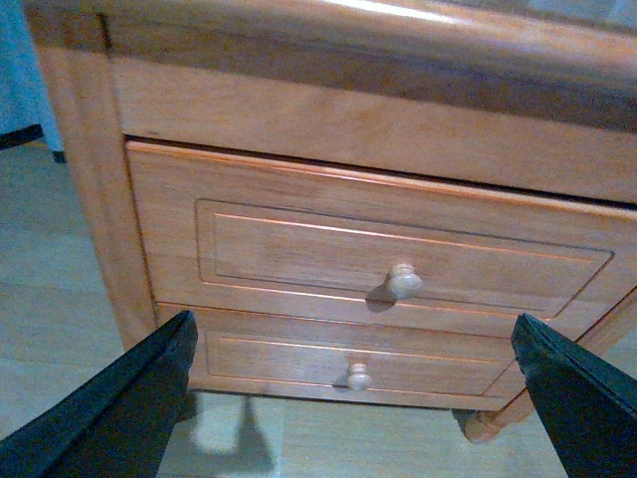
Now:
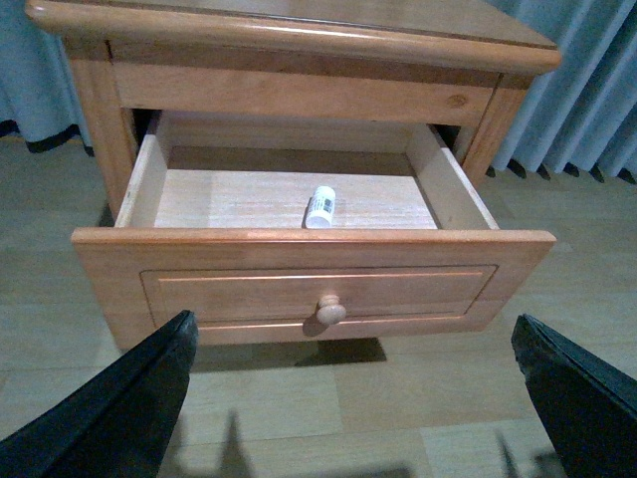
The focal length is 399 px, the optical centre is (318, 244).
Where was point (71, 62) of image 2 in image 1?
[40, 52]
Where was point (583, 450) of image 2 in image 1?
on the gripper
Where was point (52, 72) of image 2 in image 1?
hidden
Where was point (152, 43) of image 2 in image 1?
[184, 26]
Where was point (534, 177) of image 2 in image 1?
out of view
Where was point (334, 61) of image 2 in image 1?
[504, 85]
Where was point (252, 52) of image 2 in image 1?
[360, 57]
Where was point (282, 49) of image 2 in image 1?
[418, 55]
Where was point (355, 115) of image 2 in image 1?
[510, 179]
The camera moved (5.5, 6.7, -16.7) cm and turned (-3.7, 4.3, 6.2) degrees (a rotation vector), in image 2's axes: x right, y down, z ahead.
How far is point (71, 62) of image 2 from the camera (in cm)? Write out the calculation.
Same point in image 1: (40, 52)
Lens distortion: small
Corrected for the turn = (40, 52) rotated by (3.7, -4.3, -6.2) degrees = (-40, 42)
Parallax in x = -40 - 71 = -111 px
Pixels from centre = -40 - 318 = -358 px
Depth = (focal length * move right - pixels from centre * move ahead) / parallax = (399 * 5.5 - (-358) * (-16.7)) / (-111) = (2194.5 - 5978.6) / (-111) = -3784.1 / (-111) = 34.1 cm
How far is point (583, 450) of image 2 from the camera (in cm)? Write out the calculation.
Same point in image 1: it moves with the camera, so can't triangulate
Depth by eye: about 7.9 cm
